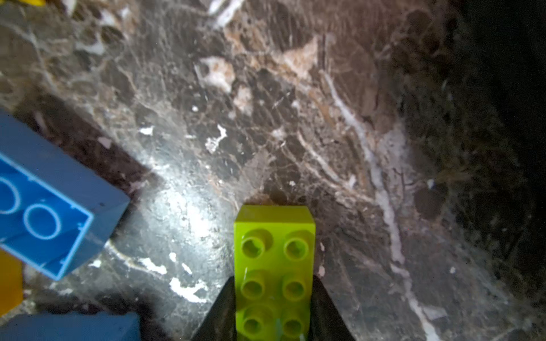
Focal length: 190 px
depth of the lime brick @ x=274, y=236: 7.2 centimetres
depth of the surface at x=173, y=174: 8.9 centimetres
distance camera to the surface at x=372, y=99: 8.2 centimetres
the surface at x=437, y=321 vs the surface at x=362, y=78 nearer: the surface at x=362, y=78
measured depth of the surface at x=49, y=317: 9.6 centimetres
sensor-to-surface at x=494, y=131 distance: 8.4 centimetres
